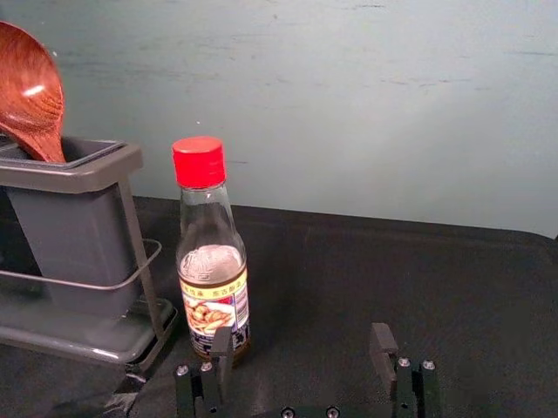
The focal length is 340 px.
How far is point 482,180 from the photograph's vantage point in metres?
0.726

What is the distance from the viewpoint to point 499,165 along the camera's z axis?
705 millimetres

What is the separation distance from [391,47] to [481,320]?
0.520 metres

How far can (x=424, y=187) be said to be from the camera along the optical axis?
0.758 m

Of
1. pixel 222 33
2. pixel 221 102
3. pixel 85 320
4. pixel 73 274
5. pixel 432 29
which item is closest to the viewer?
pixel 73 274

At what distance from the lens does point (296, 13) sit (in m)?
0.641

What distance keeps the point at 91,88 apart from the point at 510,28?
855 millimetres

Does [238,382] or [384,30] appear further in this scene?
[384,30]

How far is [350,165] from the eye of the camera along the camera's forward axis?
76.5 centimetres

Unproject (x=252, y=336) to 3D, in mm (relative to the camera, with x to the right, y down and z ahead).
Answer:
(-23, 111, 300)

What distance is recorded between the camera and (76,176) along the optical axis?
180 mm

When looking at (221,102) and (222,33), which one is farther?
(221,102)

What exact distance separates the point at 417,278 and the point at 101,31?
2.537 ft

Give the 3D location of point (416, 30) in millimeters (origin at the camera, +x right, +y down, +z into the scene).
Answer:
(251, -327, 621)

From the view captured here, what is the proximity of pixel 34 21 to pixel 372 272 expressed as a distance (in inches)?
34.06

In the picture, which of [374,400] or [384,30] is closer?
[374,400]

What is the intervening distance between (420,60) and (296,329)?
57.2cm

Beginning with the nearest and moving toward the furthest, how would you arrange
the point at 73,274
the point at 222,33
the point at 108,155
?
the point at 108,155
the point at 73,274
the point at 222,33

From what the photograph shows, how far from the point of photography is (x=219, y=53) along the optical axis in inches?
27.51

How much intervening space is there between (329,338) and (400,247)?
16.7 centimetres

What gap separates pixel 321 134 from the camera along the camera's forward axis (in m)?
0.742

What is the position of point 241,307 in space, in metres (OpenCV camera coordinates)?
(-0.027, 0.072, 0.251)

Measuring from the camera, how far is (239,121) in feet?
2.493
